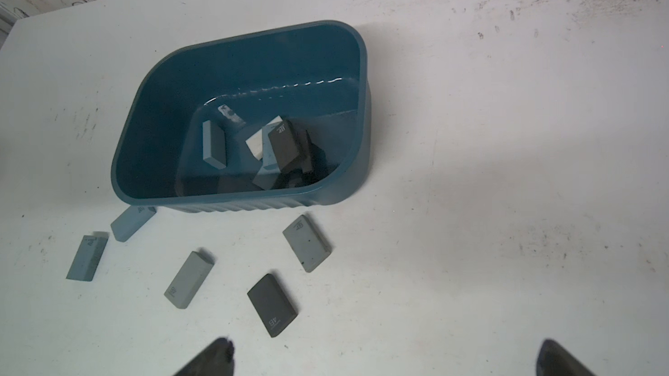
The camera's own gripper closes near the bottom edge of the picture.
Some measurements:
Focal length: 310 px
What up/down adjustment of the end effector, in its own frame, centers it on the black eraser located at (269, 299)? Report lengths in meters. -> down: 0.116 m
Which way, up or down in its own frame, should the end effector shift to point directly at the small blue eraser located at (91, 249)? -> down
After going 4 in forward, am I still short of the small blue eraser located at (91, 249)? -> yes
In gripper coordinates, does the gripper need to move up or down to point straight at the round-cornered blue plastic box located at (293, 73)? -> up
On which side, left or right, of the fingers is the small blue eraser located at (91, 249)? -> left
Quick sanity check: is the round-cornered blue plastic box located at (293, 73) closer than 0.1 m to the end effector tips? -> no
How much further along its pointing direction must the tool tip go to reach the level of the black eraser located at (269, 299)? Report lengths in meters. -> 0.133 m
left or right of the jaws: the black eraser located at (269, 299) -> left
